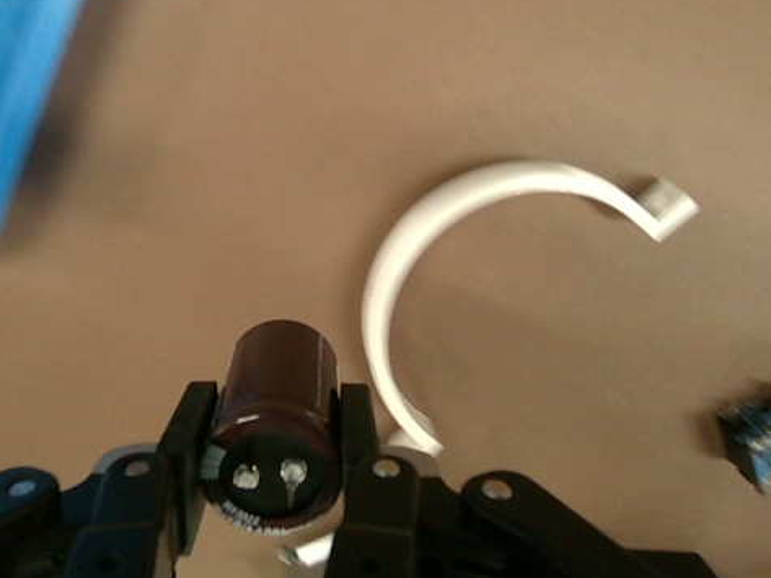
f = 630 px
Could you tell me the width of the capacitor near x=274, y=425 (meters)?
0.028 m

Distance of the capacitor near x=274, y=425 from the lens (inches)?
5.2 in

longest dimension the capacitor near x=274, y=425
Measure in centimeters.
5.2 cm

